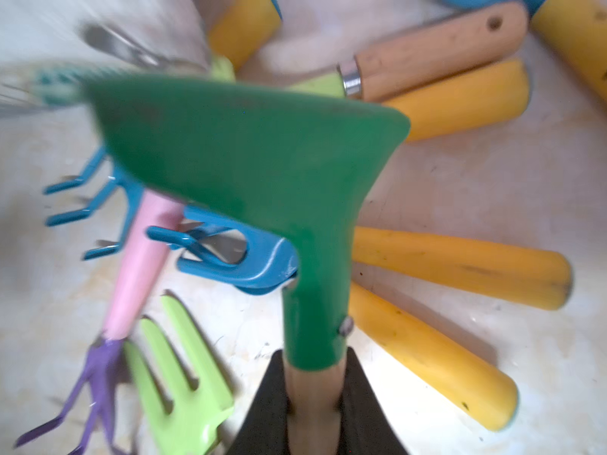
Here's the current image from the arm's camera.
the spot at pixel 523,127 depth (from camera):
13.2 cm
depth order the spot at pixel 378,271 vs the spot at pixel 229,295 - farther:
The spot at pixel 229,295
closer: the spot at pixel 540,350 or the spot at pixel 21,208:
The spot at pixel 540,350
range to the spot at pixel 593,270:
12.3 cm
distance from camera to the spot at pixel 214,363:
17.8 cm
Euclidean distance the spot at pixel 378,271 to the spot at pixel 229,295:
10.2 cm
